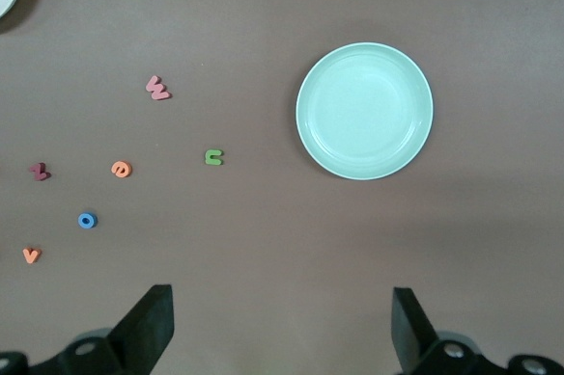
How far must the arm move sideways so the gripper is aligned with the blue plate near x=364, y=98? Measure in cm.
right by 9.5 cm
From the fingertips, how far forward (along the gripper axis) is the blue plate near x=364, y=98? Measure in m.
0.404 m
